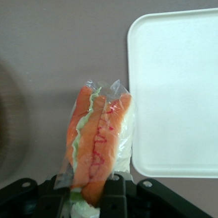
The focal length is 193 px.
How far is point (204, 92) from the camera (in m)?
0.305
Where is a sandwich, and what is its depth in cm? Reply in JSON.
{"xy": [99, 139], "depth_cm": 12.7}
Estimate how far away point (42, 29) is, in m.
0.320
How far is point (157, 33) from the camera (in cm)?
29.6
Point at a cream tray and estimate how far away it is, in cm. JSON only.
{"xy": [196, 89], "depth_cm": 30.5}
